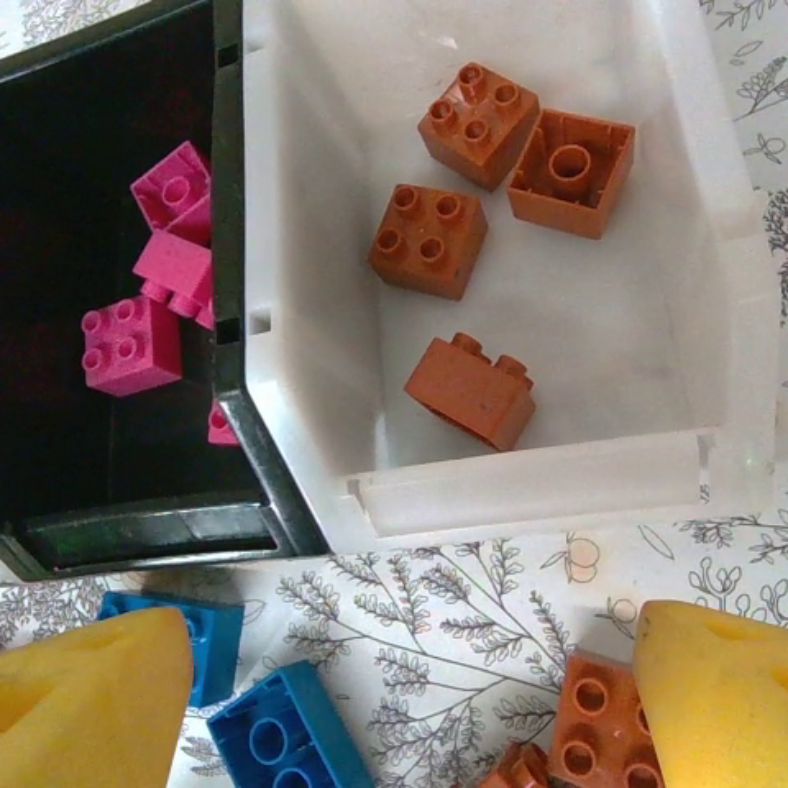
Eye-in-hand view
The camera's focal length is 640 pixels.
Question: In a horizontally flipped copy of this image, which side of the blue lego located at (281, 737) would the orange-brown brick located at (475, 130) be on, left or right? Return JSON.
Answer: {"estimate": "left"}

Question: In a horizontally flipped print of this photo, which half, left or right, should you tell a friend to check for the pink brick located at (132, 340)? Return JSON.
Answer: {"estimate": "right"}

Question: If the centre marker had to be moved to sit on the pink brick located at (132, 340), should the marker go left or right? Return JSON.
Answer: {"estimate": "left"}

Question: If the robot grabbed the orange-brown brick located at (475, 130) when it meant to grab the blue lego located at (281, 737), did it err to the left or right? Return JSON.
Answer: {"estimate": "right"}

